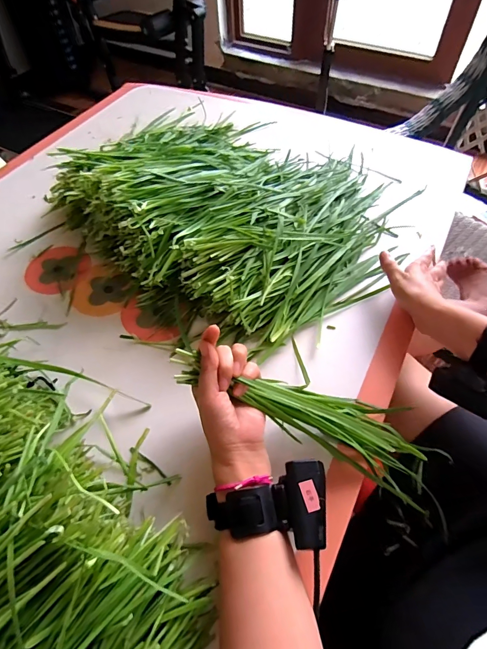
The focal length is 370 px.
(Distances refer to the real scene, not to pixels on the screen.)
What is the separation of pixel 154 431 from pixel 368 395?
24.5 centimetres

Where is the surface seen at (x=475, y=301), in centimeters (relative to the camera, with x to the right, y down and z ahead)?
(46.5, -4.6, 74.0)

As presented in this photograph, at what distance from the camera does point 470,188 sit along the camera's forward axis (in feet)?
3.638

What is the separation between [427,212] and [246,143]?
1.206 ft

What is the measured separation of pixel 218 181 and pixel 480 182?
95.3 cm

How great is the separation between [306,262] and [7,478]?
1.295 ft

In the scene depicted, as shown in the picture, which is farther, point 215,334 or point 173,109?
point 173,109

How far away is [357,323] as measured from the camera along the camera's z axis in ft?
1.549

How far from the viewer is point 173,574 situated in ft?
0.994

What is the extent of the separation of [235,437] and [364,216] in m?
0.421

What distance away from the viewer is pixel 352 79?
2376 millimetres

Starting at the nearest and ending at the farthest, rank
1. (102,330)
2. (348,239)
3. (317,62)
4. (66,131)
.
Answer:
(102,330) < (348,239) < (66,131) < (317,62)

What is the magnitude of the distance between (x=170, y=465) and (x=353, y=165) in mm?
598

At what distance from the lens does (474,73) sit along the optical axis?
0.943 metres

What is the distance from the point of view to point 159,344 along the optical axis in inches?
18.10

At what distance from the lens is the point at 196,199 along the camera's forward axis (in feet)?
1.685

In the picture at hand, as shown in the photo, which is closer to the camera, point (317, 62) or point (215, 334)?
point (215, 334)

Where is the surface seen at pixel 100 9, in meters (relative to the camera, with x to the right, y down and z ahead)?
(-0.815, -1.798, 2.081)

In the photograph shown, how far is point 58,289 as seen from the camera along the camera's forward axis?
0.522m

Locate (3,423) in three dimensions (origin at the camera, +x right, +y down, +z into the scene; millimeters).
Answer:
(-203, 84, 307)

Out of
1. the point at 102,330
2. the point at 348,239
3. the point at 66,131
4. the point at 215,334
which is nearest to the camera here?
the point at 215,334

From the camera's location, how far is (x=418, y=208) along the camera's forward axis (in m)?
0.605
